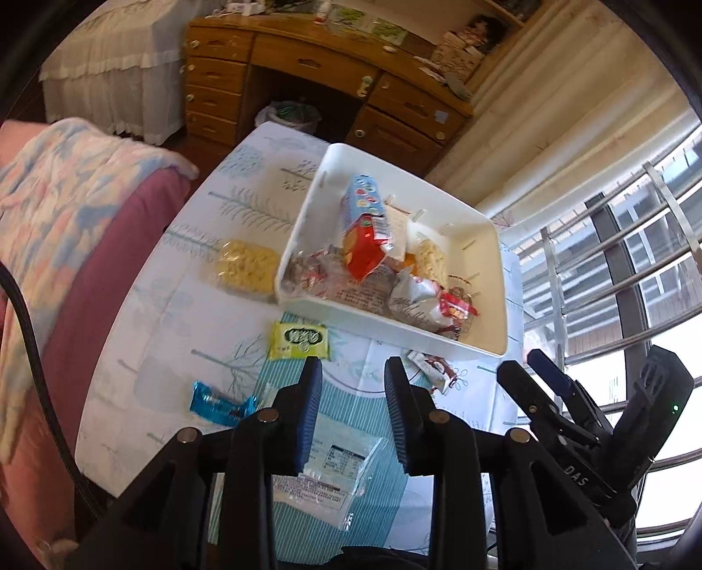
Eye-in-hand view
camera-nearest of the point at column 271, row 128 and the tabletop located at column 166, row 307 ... The tabletop located at column 166, row 307
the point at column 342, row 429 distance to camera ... 11.1 in
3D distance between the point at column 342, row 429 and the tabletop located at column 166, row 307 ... 10.0 in
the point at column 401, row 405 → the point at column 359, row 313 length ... 7.1 in
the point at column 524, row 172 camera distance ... 15.5 in
